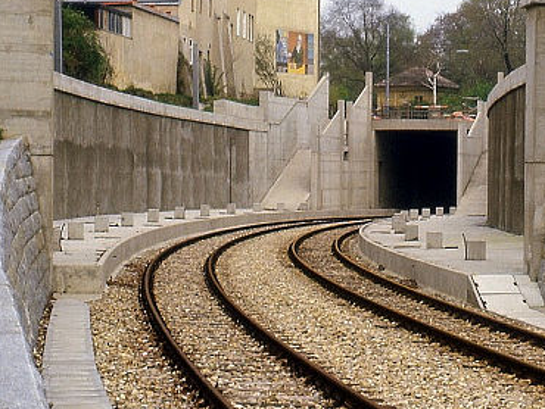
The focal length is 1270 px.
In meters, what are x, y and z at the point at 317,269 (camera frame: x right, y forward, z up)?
(0.96, 27.00, -1.39)

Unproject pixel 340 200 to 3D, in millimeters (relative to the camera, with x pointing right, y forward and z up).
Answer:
(3377, 62610, 182)

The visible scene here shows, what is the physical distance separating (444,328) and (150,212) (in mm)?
22414

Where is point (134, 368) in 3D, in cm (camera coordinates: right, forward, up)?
(-145, 1352, -174)

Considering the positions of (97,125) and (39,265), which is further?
(97,125)

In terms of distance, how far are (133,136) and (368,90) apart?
85.1ft

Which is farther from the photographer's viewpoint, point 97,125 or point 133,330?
point 97,125

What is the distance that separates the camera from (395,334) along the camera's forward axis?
1613 cm

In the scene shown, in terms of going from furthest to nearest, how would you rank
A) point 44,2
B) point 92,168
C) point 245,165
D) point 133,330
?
point 245,165
point 92,168
point 44,2
point 133,330

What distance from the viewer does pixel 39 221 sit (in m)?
20.6

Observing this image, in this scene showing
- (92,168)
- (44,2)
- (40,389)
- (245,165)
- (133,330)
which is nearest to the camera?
(40,389)

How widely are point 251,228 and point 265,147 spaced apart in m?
17.1

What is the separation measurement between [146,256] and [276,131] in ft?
110

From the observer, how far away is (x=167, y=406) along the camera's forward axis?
11.3 meters

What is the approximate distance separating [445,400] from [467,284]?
9.17 m

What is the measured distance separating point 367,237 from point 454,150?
44.2 meters

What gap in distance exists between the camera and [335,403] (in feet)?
37.0

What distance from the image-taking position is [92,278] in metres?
21.2

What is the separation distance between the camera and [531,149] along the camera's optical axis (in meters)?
20.9

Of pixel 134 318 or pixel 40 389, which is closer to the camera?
pixel 40 389

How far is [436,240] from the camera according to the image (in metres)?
27.9

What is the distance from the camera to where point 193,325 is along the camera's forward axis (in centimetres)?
1714

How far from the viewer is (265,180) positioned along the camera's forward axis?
200 ft
